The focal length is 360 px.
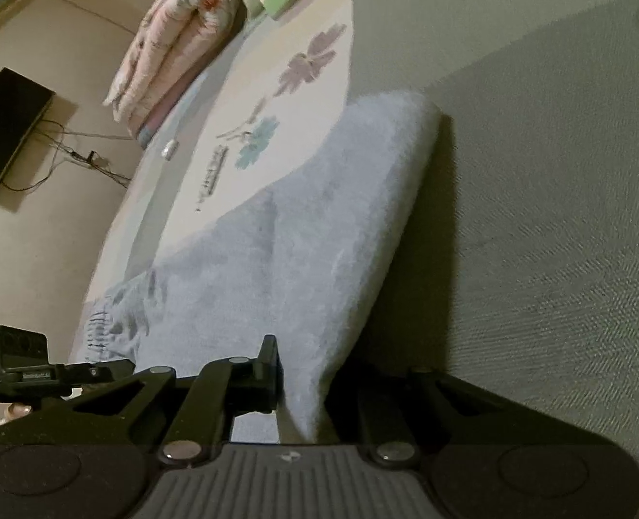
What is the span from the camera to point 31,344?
0.311 meters

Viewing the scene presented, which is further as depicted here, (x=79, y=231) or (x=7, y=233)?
(x=79, y=231)

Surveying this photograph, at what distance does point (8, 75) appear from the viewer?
127.0 cm

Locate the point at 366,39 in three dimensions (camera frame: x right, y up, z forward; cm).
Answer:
(4.3, 18.8, 26.7)

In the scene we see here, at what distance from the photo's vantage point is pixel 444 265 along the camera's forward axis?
14.0 cm

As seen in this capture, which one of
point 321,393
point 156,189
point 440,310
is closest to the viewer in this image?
point 321,393

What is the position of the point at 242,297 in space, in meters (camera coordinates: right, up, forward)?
(-0.041, -0.021, 0.192)

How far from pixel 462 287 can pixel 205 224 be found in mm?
307

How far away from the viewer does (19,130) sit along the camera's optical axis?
133.7cm

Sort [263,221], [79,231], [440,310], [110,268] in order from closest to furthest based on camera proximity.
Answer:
[440,310]
[263,221]
[110,268]
[79,231]

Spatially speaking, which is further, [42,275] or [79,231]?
[79,231]

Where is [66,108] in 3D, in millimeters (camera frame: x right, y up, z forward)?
(-1484, 913, 1626)

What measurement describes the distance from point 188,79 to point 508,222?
3.893 feet

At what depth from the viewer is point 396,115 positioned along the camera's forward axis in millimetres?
145

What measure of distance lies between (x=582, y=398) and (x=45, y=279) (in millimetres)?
1955

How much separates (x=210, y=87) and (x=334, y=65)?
1.793ft

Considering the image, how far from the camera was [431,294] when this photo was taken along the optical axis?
14.0cm

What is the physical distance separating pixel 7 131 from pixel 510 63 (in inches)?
84.63

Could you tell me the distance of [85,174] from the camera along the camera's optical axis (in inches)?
65.76

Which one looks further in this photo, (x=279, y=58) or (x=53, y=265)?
(x=53, y=265)

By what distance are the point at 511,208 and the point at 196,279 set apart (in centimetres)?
19.2

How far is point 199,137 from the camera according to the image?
0.570m

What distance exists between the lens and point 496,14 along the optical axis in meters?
0.160
